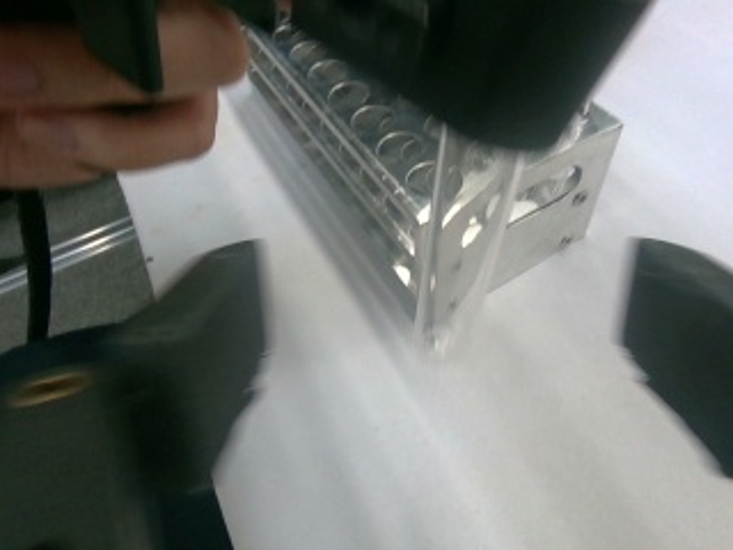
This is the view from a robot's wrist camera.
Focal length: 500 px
How much is the distance from the spot at (255, 505) to the spot at (303, 507)? (in meters) Round it. Answer: 0.02 meters
Please determine whether the spot at (644, 489) is closer to the camera than the spot at (353, 189). Answer: yes
what is distance of the spot at (255, 505) to the camera
(in meters) Round it. Answer: 0.20 meters
Which one's further back, the spot at (269, 111) or the spot at (342, 452)? Answer: the spot at (269, 111)
